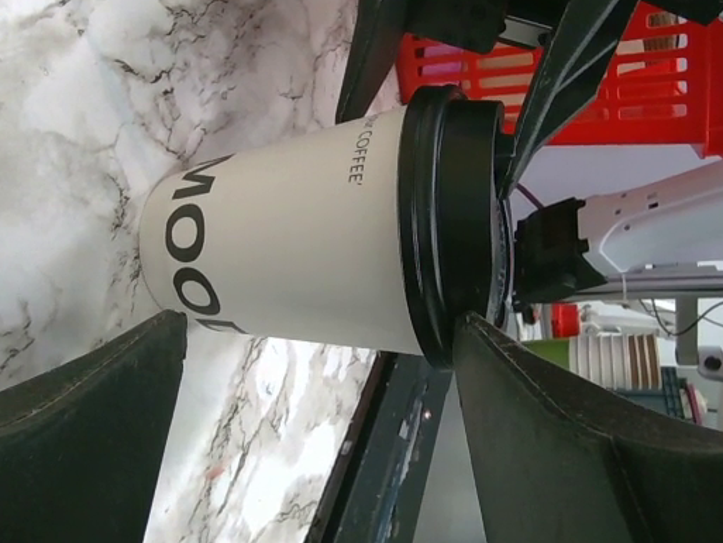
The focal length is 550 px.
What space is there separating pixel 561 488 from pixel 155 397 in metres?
0.09

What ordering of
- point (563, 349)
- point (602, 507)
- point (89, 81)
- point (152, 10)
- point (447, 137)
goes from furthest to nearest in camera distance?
1. point (563, 349)
2. point (152, 10)
3. point (89, 81)
4. point (447, 137)
5. point (602, 507)

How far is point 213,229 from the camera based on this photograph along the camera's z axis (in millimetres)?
173

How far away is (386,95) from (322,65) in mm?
121

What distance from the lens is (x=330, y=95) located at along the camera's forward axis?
0.34 metres

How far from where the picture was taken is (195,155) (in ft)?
0.73

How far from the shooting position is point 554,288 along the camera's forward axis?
535mm

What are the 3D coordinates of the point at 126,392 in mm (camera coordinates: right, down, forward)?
(-47, 24, 108)

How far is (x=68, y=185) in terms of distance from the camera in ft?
0.55

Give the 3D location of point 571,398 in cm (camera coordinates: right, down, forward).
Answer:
(3.3, 2.0, 9.0)

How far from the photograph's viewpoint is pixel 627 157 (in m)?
0.79

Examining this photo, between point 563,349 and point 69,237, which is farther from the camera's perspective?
point 563,349

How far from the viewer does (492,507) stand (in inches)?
4.45

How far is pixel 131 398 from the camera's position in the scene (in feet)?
0.37

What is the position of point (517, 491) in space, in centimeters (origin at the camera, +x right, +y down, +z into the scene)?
(2.7, 3.8, 9.8)

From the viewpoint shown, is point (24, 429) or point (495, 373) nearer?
point (24, 429)

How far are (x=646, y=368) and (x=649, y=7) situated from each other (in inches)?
25.24

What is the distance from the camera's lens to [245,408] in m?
0.25

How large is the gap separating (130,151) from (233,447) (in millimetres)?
132

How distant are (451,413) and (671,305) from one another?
53.5 centimetres

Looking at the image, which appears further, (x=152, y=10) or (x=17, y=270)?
(x=152, y=10)

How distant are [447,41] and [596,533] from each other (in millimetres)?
213

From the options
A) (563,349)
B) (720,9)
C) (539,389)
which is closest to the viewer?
(539,389)
